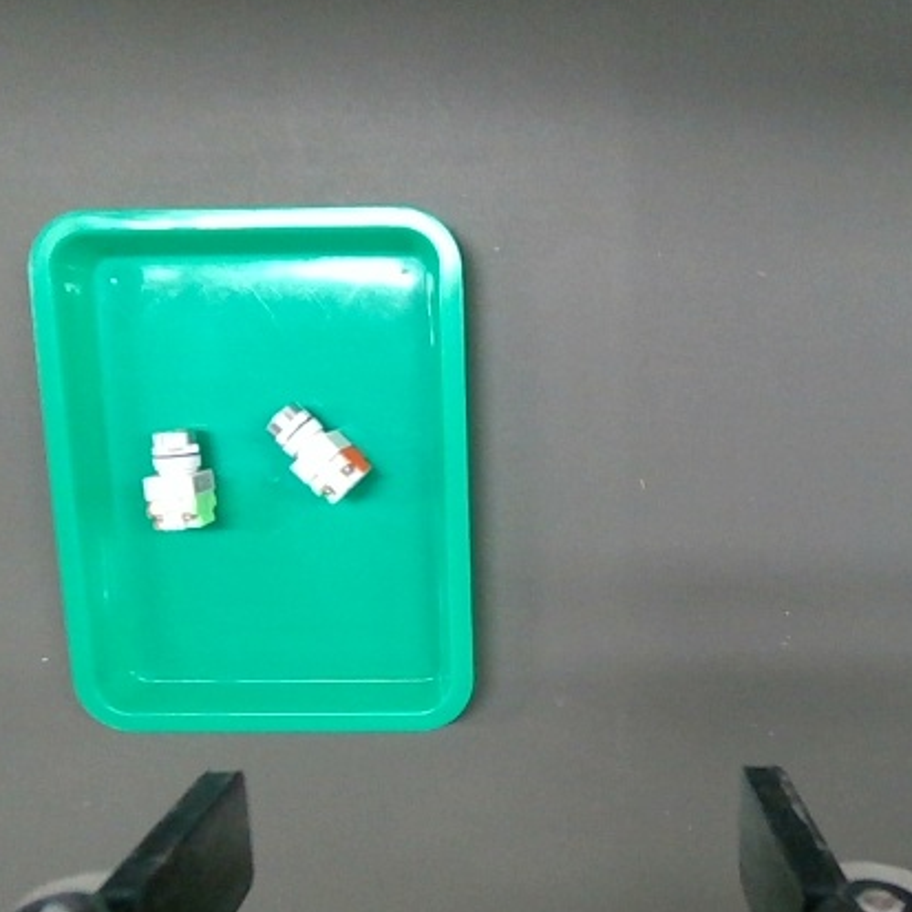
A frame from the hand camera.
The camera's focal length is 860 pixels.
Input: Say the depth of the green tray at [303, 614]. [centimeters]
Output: I'd estimate 57.9 cm.
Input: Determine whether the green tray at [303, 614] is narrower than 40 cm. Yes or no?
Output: yes
